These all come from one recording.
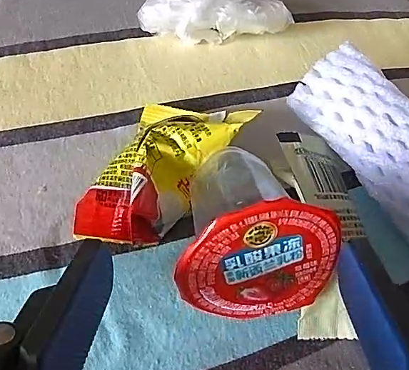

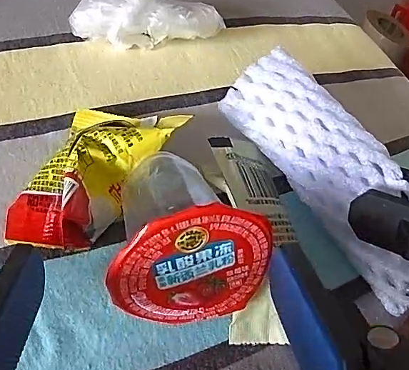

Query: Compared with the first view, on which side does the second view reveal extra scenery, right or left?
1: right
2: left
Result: 1
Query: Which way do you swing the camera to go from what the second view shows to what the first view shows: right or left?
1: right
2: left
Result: 2
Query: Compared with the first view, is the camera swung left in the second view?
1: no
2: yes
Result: 1
